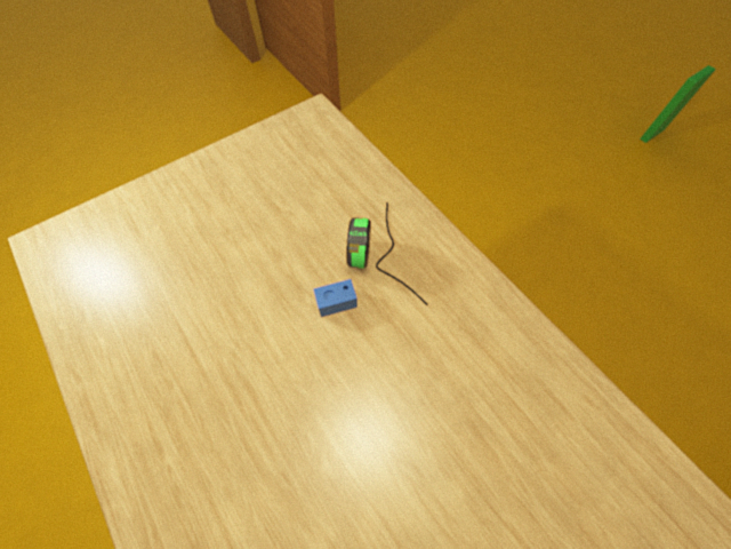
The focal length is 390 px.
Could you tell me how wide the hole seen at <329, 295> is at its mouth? 0.7 inches
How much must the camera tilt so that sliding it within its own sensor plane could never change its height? 28 deg
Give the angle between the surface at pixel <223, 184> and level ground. 0 deg
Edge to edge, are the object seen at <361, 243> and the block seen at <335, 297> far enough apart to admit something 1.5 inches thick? no
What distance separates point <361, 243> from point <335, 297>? 3.8 inches
